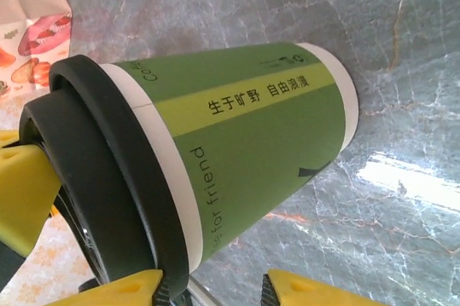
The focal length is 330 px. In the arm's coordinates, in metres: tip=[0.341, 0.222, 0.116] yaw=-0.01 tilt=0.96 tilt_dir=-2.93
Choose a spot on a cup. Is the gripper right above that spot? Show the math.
Cup: at (200, 140)
Where the gripper would land: (408, 160)
Error right in the picture ≈ -0.023 m
Error up in the picture ≈ 0.032 m
Picture right, in the arm's axes = (cos(yaw), sin(yaw)) = (cos(-0.01), sin(-0.01)) = (1.000, -0.010)
Picture up, in the arm's axes = (-sin(yaw), cos(yaw)) = (0.010, 1.000)
Move = error right * picture right + error up * picture up = -0.023 * (1.000, -0.010) + 0.032 * (0.010, 1.000) = (-0.023, 0.032) m
Target = tip + move = (0.341, 0.222) + (-0.023, 0.032) = (0.318, 0.254) m
Length of the move = sqrt((-0.023)^2 + 0.032^2) = 0.039 m
Lined up (within 0.02 m)? 0.039 >= 0.02, so no
